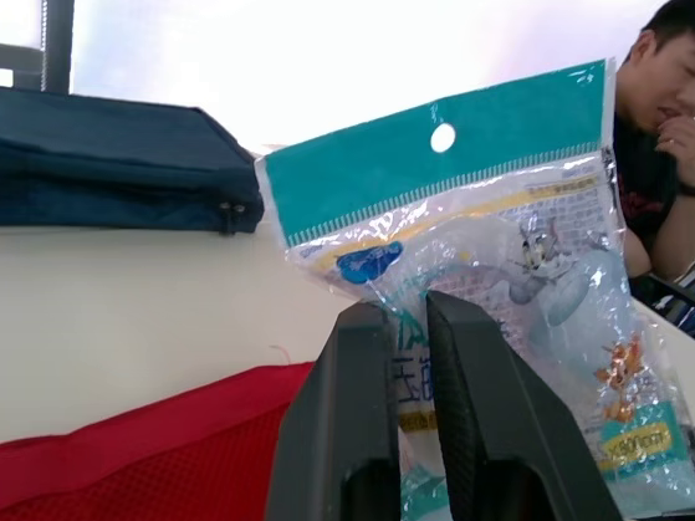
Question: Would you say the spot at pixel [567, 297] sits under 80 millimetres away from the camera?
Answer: No

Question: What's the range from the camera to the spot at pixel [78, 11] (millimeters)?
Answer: Approximately 659 millimetres

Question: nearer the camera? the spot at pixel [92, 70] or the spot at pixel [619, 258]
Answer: The spot at pixel [619, 258]

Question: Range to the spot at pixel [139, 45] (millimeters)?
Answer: Approximately 722 millimetres

